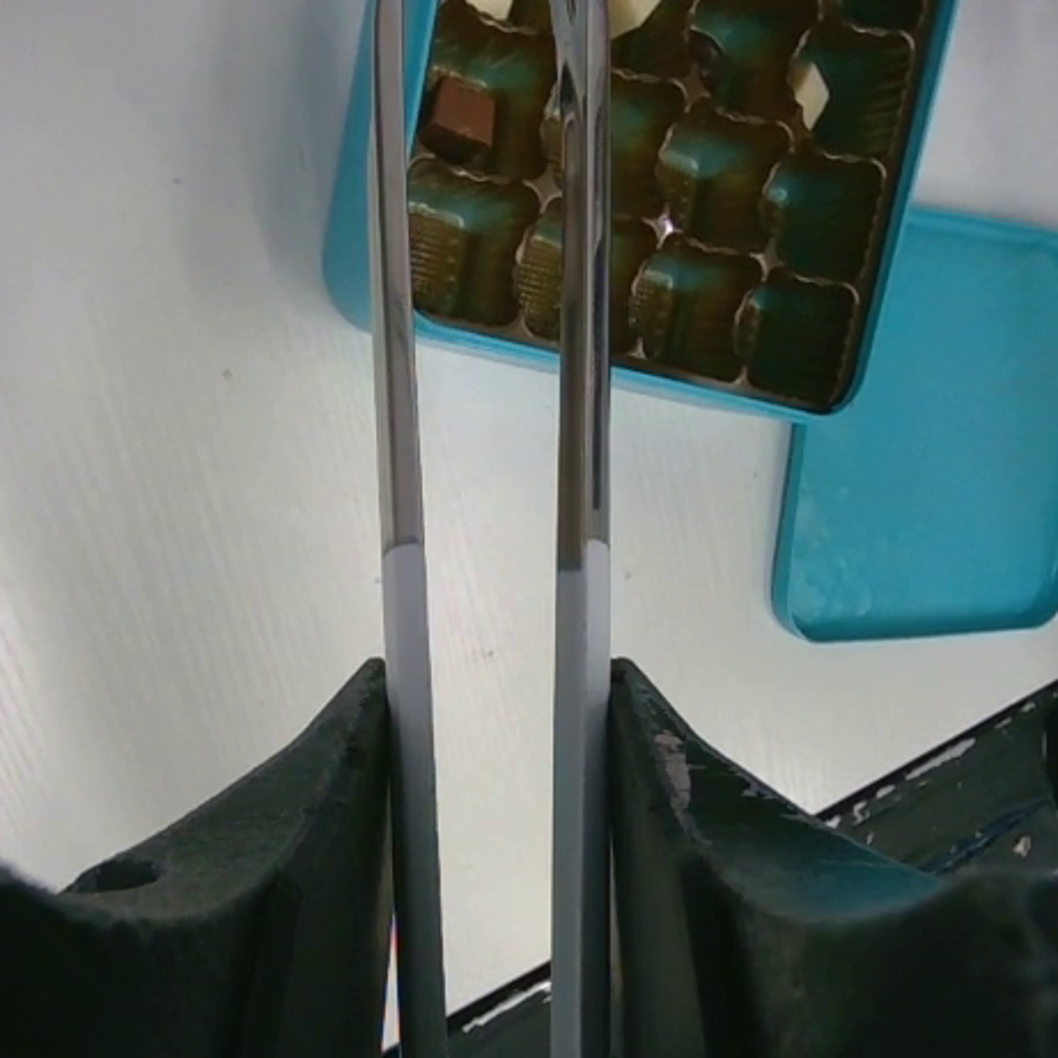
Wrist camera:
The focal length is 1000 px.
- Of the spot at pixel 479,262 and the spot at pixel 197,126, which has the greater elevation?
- the spot at pixel 479,262
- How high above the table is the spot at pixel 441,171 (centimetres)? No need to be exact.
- 3 cm
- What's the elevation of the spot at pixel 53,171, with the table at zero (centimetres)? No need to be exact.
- 0 cm
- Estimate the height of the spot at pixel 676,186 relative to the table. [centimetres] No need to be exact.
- 4 cm
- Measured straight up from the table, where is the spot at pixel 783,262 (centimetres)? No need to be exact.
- 5 cm
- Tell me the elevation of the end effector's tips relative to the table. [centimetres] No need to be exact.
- 19 cm
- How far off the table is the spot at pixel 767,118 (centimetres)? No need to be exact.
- 4 cm
